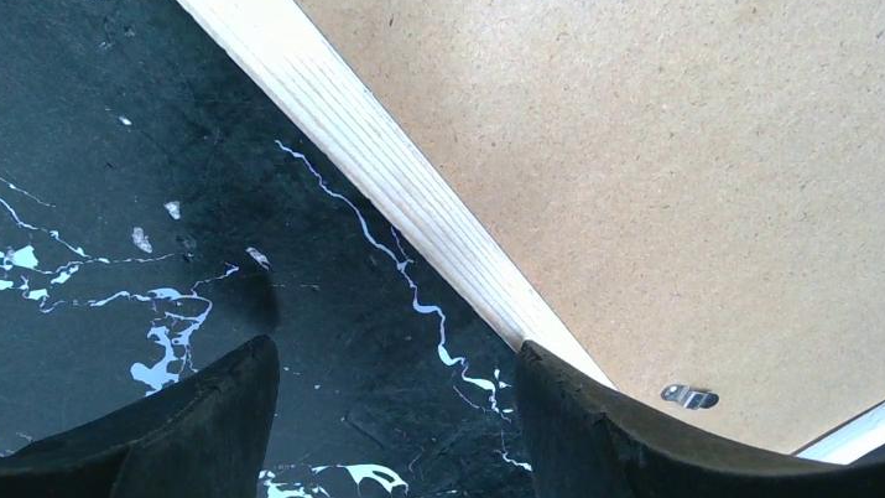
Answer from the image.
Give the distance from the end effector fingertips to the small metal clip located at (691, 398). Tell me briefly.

approx 121 mm

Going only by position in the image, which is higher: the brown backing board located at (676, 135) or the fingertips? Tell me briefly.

In the image, the brown backing board located at (676, 135) appears higher than the fingertips.

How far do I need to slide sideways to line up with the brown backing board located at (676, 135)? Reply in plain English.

74 mm right to line up with the brown backing board located at (676, 135).

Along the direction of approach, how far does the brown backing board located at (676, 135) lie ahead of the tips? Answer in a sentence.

I'd say 37 mm.

